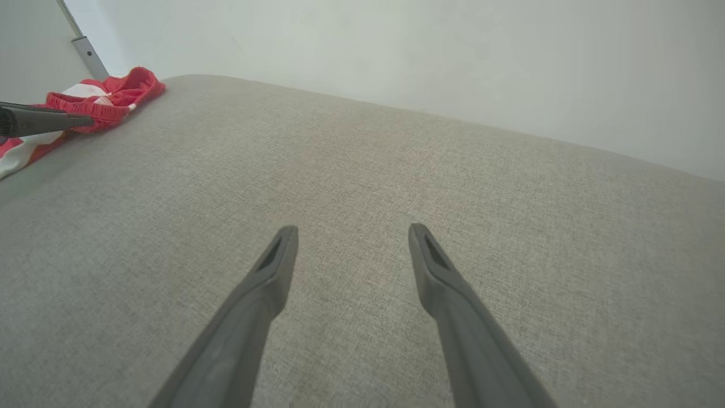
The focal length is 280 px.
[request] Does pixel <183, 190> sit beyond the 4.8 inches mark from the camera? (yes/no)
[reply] yes
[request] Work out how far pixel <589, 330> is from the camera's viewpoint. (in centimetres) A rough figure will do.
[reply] Its depth is about 13 centimetres.
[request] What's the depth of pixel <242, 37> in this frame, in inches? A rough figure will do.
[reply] About 23 inches from the camera.
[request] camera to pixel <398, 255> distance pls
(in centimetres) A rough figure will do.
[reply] Approximately 17 centimetres.
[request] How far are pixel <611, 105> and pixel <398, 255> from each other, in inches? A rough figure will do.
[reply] Roughly 16 inches in a straight line.
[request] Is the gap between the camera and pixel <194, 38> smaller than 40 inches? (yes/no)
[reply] yes
